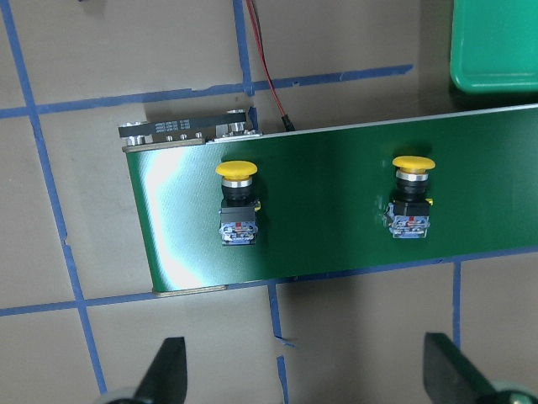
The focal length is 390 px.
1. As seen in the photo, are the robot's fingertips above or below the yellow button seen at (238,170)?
Below.
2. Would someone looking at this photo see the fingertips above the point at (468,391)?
Yes.
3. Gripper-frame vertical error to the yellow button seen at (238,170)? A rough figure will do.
0.06 metres up.
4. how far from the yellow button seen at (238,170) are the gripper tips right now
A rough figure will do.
0.22 metres.
